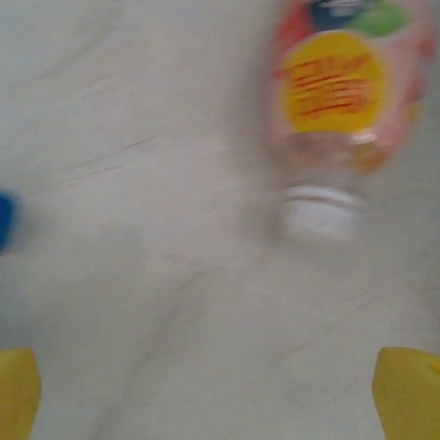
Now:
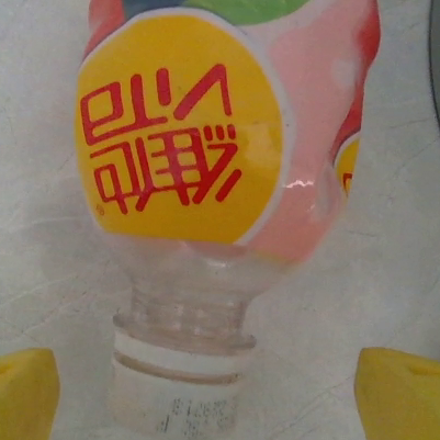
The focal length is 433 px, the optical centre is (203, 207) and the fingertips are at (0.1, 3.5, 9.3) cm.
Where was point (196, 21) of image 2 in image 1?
[347, 35]
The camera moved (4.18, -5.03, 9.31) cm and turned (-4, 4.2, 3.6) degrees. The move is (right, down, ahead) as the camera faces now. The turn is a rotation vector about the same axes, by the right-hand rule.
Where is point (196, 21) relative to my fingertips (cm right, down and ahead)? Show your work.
In image 1: (347, 35)
Lens distortion: small
With the camera's turn undone = (347, 35) rotated by (4, -4.2, -3.6) degrees = (304, -5)
Shift in x = 304 - 196 = 108 px
Pixels from centre = 304 - 203 = 101 px
Depth = (focal length * move right - pixels from centre * move ahead) / shift = (433 * 4.18 - 101 * 9.31) / 108 = (1809.94 - 940.31) / 108 = 869.63 / 108 = 8.1 cm
Right of the camera = (x - centre x) * depth / focal length = (196 - 203) * 8.1 / 433 = -0.1 cm
Down from the camera = (y - centre y) * depth / focal length = (21 - 207) * 8.1 / 433 = -3.5 cm
From the fingertips = (right, down, depth) - fingertips = (-0.1, -3.5, 8.1) - (0.1, 3.5, 9.3) = (-0.2, -7.0, -1.2) cm
Would closing now pinch that exact spot? no
